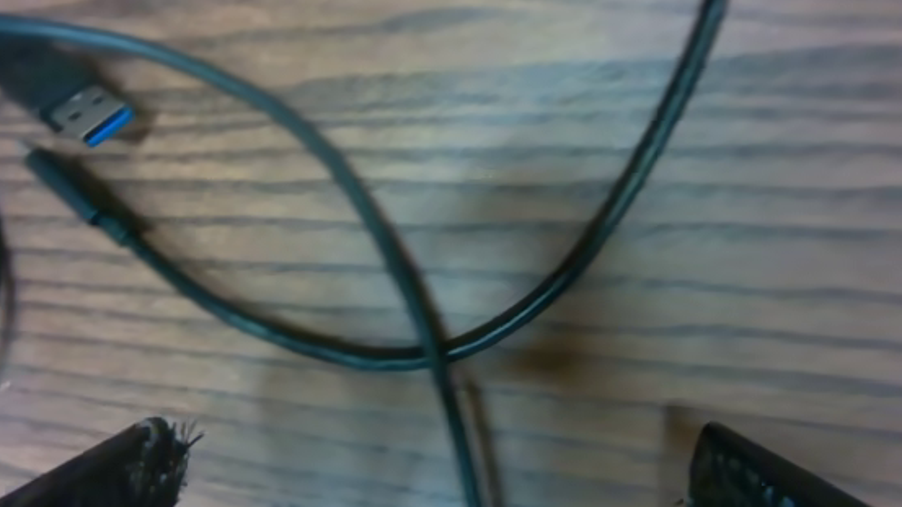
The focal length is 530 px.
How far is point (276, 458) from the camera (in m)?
0.127
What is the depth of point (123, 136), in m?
0.132
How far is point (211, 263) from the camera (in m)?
0.129
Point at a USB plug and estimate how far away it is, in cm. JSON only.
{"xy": [44, 79], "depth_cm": 13.3}
